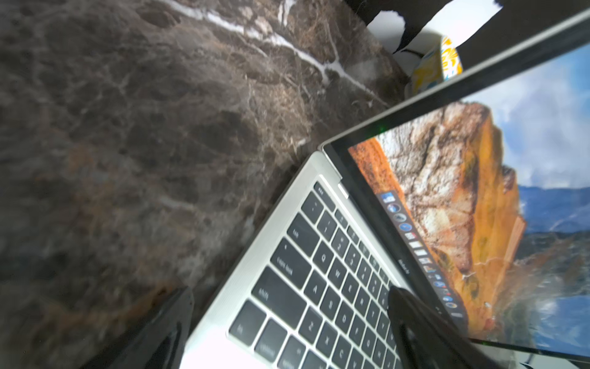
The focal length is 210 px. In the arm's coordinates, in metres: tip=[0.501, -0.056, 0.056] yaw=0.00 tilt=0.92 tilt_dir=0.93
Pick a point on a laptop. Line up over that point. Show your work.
Laptop: at (439, 203)
Going straight down, the gripper lands at: (259, 284)
Offset right in the image ≈ 0.113 m
Offset up in the image ≈ 0.044 m
Image right, in the arm's axes = (cos(yaw), sin(yaw)) = (cos(0.00), sin(0.00)) = (1.000, 0.000)
Image up, in the arm's axes = (-sin(yaw), cos(yaw)) = (0.000, 1.000)
Move = offset right × image right + offset up × image up = 0.113 × (1.000, 0.000) + 0.044 × (0.000, 1.000) = (0.113, 0.044) m
New position = tip + move = (0.501, -0.056) + (0.113, 0.044) = (0.614, -0.012) m
Distance to move = √(0.113² + 0.044²) = 0.121 m
Lined up before the move (within 0.02 m)? 0.121 ≥ 0.02, so no
